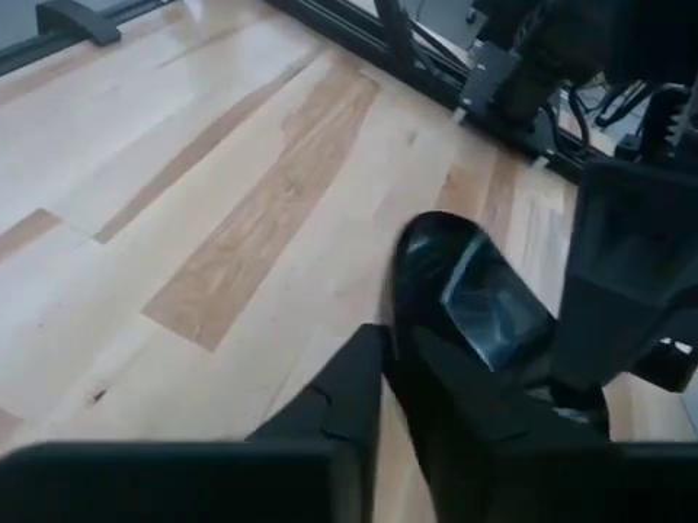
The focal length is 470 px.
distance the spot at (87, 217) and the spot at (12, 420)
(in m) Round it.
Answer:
Roughly 0.12 m.
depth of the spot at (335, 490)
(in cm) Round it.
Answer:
It's about 4 cm away.
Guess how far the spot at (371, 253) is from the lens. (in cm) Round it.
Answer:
About 36 cm.
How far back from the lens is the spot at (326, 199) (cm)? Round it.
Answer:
Its depth is about 37 cm.
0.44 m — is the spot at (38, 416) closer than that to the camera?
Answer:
yes
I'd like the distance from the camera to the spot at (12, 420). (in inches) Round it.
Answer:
Its depth is about 8 in.
